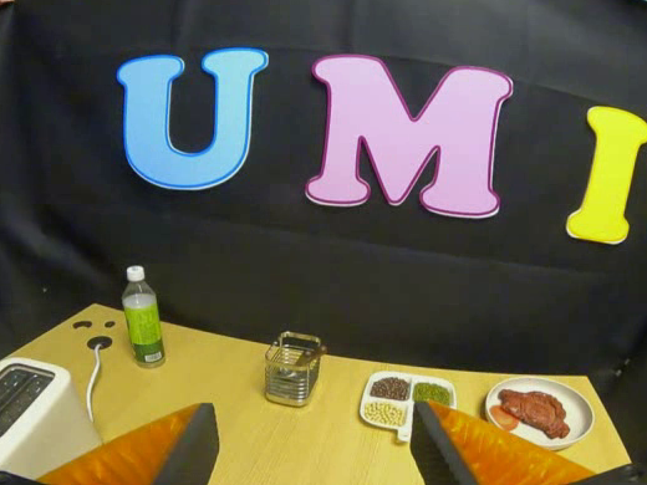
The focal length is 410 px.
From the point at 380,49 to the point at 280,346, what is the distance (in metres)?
0.608

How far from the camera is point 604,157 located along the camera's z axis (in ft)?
2.045

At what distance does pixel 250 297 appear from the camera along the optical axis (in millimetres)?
815

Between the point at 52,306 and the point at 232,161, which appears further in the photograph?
the point at 52,306

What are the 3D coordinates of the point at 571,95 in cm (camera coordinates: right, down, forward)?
(45.4, -31.2, 60.1)

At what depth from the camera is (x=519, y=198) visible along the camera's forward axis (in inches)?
26.47

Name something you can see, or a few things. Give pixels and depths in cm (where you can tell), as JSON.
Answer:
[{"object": "green-labelled bottle", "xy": [142, 318], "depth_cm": 64.6}, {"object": "white toaster", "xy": [9, 418], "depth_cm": 29.7}, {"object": "small wire holder", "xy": [295, 368]}]

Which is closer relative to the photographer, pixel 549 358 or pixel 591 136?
pixel 591 136

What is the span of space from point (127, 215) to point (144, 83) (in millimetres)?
323

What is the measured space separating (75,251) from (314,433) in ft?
2.428

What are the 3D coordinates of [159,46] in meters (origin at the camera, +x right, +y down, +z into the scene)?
(-0.327, -0.454, 0.685)

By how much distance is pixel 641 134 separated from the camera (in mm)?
594

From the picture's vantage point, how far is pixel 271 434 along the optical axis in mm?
534

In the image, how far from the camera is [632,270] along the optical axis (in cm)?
67.0

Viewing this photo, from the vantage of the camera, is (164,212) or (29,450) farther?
(164,212)

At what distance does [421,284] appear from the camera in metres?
0.745

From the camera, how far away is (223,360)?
0.723 m

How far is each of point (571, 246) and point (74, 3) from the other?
1262 mm
